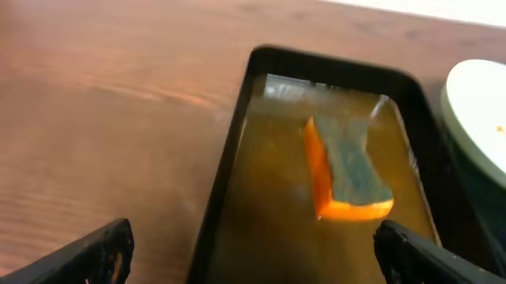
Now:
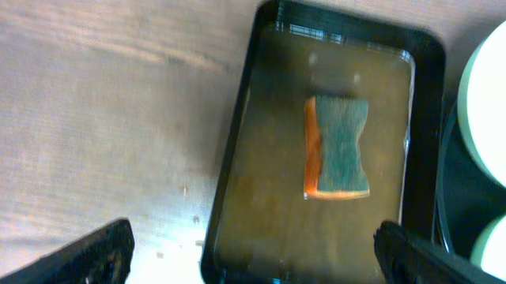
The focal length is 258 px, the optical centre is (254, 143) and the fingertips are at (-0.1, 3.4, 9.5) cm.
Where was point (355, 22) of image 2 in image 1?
[336, 68]
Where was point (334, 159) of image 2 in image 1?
[344, 168]
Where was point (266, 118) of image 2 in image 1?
[265, 143]
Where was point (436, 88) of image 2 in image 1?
[421, 111]
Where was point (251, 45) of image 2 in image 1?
[246, 83]
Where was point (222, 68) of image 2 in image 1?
[219, 107]
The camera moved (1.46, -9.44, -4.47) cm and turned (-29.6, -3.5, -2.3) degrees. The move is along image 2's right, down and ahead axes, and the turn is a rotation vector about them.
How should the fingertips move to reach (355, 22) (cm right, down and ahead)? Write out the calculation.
Match in image 1: (336, 68)
Lens distortion: small
Without the rotation = (336, 68) rotated by (29.6, 3.5, 2.3) degrees = (397, -122)
Disparity in y = -122 - 22 = -144 px
Pixels from centre = -122 - 143 = -265 px
Depth = (focal length * move down - pixels from centre * move ahead) / disparity = (258 * (-9.44) - (-265) * (-4.47)) / (-144) = (-2435.52 - 1184.55) / (-144) = -3620.07 / (-144) = 25.1 cm
Right of the camera = (x - centre x) * depth / focal length = (355 - 254) * 25.1 / 258 = 9.8 cm
Down from the camera = (y - centre y) * depth / focal length = (22 - 143) * 25.1 / 258 = -11.8 cm
Offset = (right, down, depth) - fingertips = (9.8, -11.8, 25.1) - (-0.1, 3.4, 9.5) = (9.9, -15.2, 15.6) cm
Is that point where the fingertips would close? no
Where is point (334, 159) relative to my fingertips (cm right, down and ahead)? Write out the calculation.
Match in image 1: (344, 168)
Lens distortion: small
Without the rotation = (344, 168) rotated by (29.6, 3.5, 2.3) degrees = (373, 31)
Disparity in y = 31 - 159 = -128 px
Pixels from centre = 31 - 143 = -112 px
Depth = (focal length * move down - pixels from centre * move ahead) / disparity = (258 * (-9.44) - (-112) * (-4.47)) / (-128) = (-2435.52 - 500.64) / (-128) = -2936.16 / (-128) = 22.9 cm
Right of the camera = (x - centre x) * depth / focal length = (334 - 254) * 22.9 / 258 = 7.1 cm
Down from the camera = (y - centre y) * depth / focal length = (159 - 143) * 22.9 / 258 = 1.4 cm
Offset = (right, down, depth) - fingertips = (7.1, 1.4, 22.9) - (-0.1, 3.4, 9.5) = (7.2, -2.0, 13.4) cm
Is that point where the fingertips would close? no
